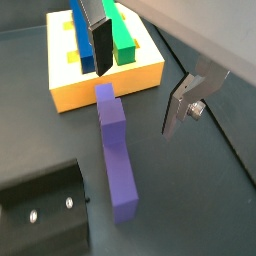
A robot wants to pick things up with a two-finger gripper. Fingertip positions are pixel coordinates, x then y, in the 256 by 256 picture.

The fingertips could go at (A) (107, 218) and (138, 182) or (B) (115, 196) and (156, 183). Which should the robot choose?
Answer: A

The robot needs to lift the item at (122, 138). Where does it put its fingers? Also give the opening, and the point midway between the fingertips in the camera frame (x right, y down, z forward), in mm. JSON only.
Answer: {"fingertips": [[97, 145], [131, 137]], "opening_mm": 47, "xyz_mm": [-14, 14, 212]}

